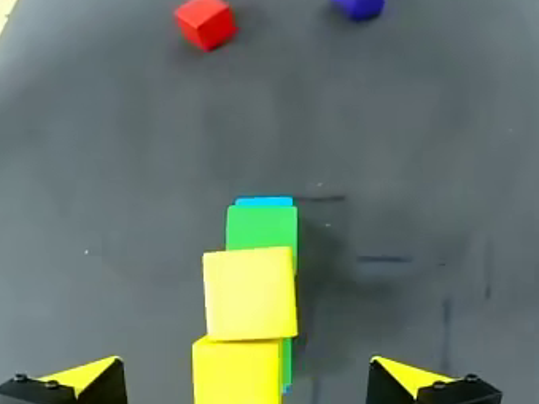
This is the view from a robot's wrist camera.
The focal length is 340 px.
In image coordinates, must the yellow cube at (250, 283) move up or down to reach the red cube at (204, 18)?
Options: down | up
up
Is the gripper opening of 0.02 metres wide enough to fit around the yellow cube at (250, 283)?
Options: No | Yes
No
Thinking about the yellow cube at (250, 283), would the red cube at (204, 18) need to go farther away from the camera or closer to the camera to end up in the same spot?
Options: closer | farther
closer
